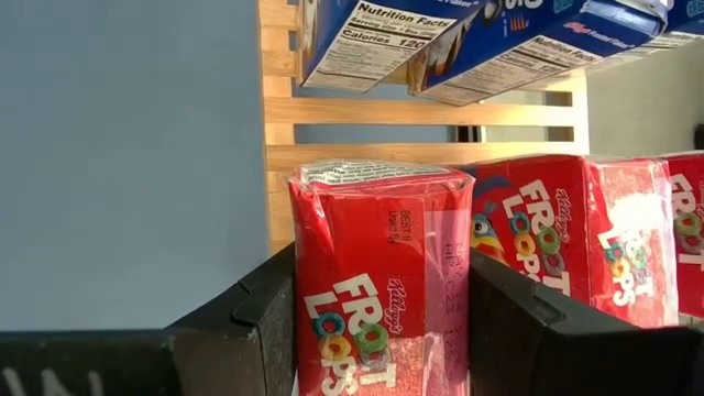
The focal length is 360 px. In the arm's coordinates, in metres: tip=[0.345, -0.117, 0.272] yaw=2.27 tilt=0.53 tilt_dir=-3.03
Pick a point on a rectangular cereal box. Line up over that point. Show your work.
Rectangular cereal box: at (378, 274)
Going straight down, the gripper lands at: (384, 256)
Offset right in the image: about -0.012 m
Offset up in the image: about -0.002 m
Image right, in the arm's axes = (cos(yaw), sin(yaw)) = (cos(2.27), sin(2.27)) = (-0.644, 0.765)
Image up, in the arm's axes = (-sin(yaw), cos(yaw)) = (-0.765, -0.644)
Move = offset right * image right + offset up * image up = -0.012 * (-0.644, 0.765) + (-0.002) * (-0.765, -0.644) = (0.009, -0.008) m
New position = tip + move = (0.345, -0.117) + (0.009, -0.008) = (0.354, -0.125) m
Length of the move = sqrt(0.009^2 + (-0.008)^2) = 0.012 m
Lined up before the move (within 0.02 m)? 0.012 < 0.02, so yes
